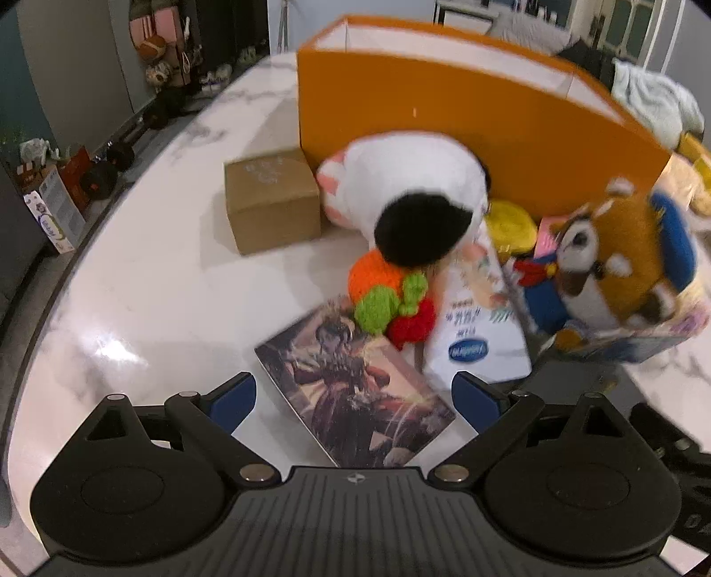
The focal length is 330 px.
<question>Does the gap between the lens and the picture box at pixel (355, 391) exceed 20 centimetres? Return a boolean.</question>
<answer>False</answer>
<question>What is the distance between the camera and the surface at (564, 398), in centimeters? Round it.</question>
<answer>13</answer>
<question>Give the pixel coordinates of the orange box.</question>
<answer>(467, 132)</answer>
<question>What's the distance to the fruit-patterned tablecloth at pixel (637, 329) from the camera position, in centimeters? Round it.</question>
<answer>No fruit-patterned tablecloth visible.</answer>
<question>camera to the marble table at pixel (147, 284) distance pls
(Unit: centimeters) Round it.</question>
<answer>20</answer>
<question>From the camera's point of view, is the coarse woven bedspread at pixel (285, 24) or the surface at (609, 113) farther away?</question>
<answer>Not visible.</answer>
